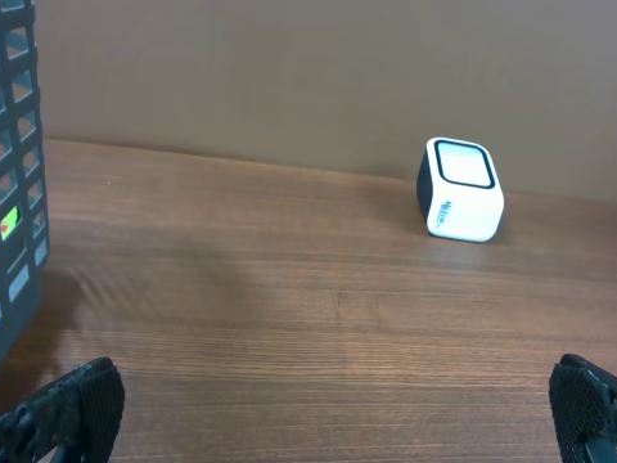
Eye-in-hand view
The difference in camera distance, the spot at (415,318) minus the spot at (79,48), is -17.1 cm.
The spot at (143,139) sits 61.2 cm from the camera.
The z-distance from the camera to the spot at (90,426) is 8.5 cm.
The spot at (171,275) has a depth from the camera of 38.2 cm.
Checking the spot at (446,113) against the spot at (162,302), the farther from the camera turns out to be the spot at (446,113).
